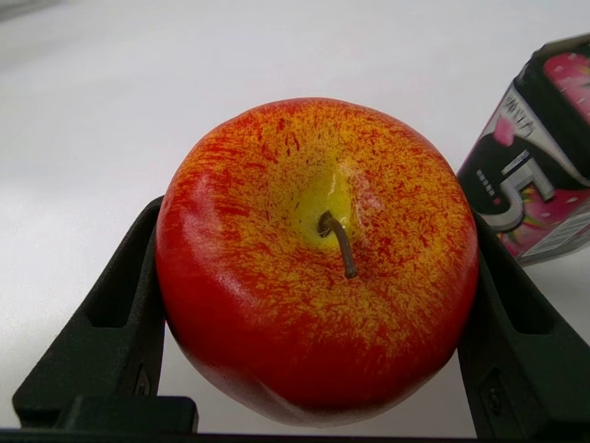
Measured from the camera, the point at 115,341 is 2.9 in away.
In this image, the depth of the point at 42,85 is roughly 9.4 in.
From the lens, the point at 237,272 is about 3.0 in away.
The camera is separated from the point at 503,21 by 11.0 in.
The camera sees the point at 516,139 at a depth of 4.9 in.
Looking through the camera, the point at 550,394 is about 2.8 in away.
